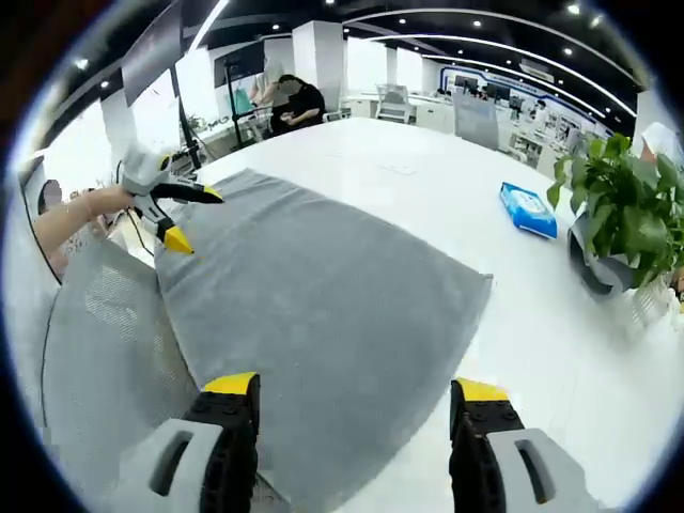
the surface at <430, 333> depth value - 217 mm
the surface at <450, 346> depth value - 205 mm
the surface at <475, 103> depth value - 1145 mm
the surface at <274, 269> depth value - 288 mm
the surface at <367, 153> depth value - 610 mm
